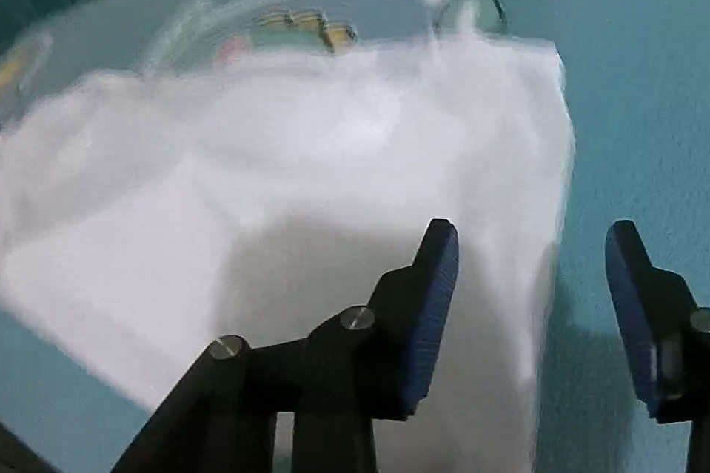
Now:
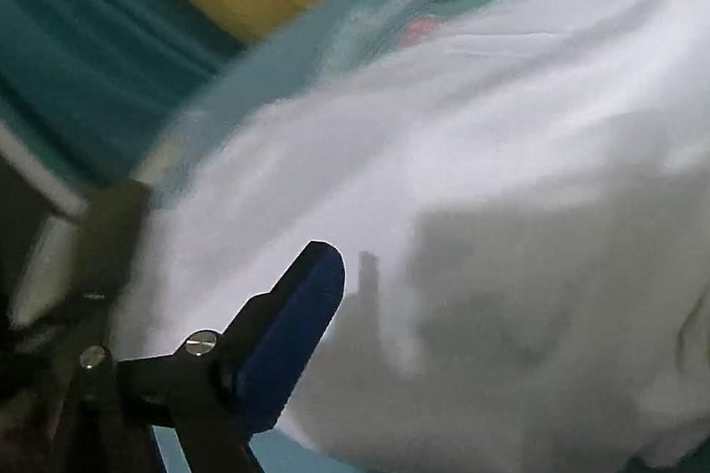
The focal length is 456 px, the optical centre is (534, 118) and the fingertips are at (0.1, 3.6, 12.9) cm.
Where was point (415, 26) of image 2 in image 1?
[232, 42]
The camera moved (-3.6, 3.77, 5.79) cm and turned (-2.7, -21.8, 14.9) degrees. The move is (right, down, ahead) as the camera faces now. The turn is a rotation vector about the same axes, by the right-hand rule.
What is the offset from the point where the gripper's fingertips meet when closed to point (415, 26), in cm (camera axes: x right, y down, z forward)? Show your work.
Same point in image 1: (232, 42)
Lens distortion: too large to triangulate
Depth by eye ~ 31.6 cm
Right of the camera ~ -8.5 cm
Down from the camera ~ -6.6 cm
From the fingertips = (right, down, depth) - fingertips = (-8.5, -6.6, 31.6) - (0.1, 3.6, 12.9) = (-8.6, -10.2, 18.7) cm
Would the fingertips close on that exact spot? no
